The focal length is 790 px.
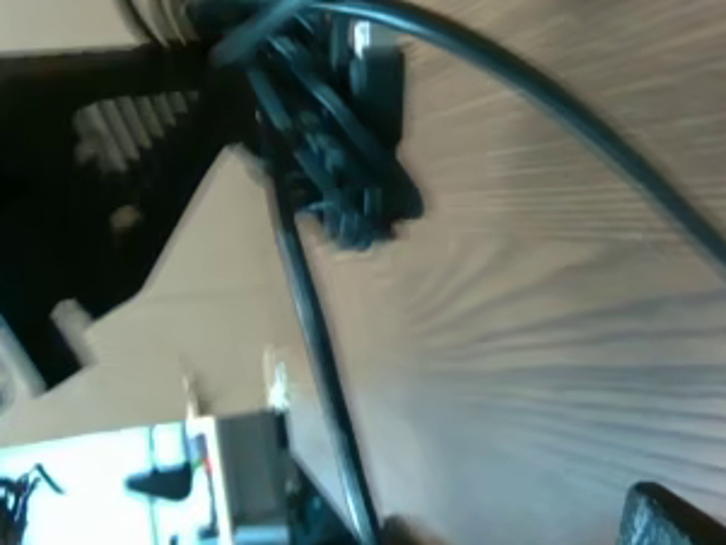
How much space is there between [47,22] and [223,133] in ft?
2.570

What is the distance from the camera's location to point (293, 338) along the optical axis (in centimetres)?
86.1

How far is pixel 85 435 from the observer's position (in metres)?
0.923

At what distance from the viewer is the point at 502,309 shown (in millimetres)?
355

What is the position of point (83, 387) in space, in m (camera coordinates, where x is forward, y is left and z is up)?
(0.919, 0.332, -0.135)

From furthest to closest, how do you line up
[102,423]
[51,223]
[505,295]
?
[102,423]
[505,295]
[51,223]

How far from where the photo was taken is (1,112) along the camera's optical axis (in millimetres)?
167

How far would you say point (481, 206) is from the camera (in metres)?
0.360

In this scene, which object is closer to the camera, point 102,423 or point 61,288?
point 61,288

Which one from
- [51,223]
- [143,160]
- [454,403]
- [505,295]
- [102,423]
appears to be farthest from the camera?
[102,423]

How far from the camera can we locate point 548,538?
1.148ft

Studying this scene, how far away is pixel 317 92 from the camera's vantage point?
7.30 inches

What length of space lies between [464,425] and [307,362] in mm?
402

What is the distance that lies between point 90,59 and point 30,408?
807 mm

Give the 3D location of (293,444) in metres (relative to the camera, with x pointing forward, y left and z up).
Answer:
(0.952, 0.085, -0.207)

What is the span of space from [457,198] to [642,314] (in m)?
0.143

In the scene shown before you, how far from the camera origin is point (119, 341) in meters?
0.930

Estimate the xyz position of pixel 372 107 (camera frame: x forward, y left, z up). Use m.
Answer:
(0.184, -0.002, 0.039)

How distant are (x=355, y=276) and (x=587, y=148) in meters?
0.323

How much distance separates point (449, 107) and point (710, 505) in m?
0.209

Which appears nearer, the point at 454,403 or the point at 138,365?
the point at 454,403

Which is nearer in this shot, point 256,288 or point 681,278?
point 681,278

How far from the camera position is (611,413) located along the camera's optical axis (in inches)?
11.26
